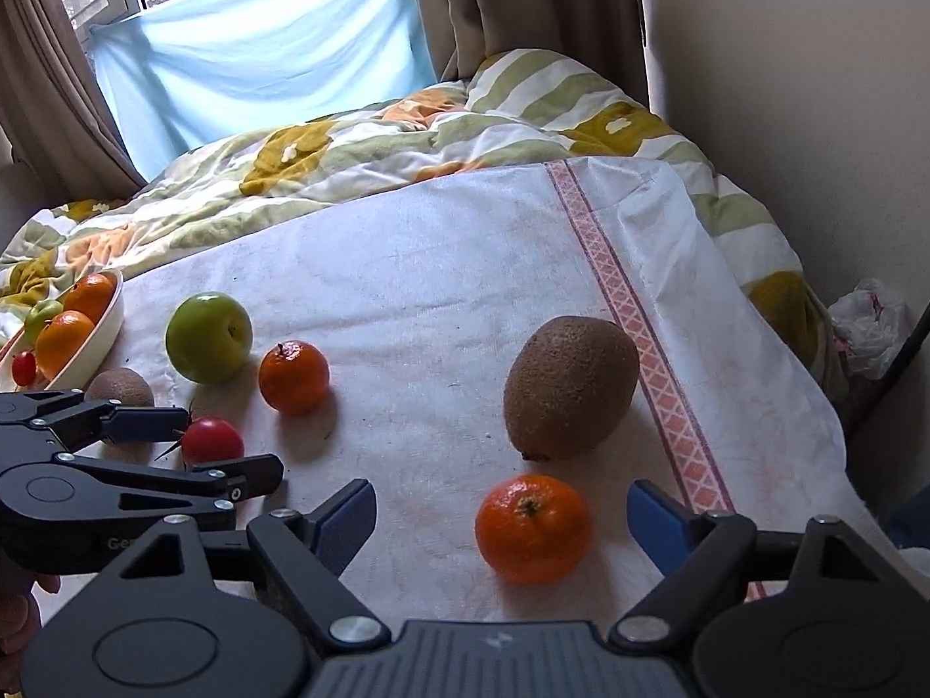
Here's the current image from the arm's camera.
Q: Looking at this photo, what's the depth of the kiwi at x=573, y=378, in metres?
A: Depth: 0.175 m.
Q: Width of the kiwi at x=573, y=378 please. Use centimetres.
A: About 5.0 cm across.
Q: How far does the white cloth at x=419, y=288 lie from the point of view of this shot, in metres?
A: Somewhere near 0.292 m.
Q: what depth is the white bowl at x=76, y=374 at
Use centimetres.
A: I'd estimate 26.9 cm.
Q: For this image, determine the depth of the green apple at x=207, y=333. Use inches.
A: 9.3 in from the camera.
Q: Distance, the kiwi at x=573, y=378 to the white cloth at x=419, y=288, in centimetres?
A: Roughly 14.8 cm.
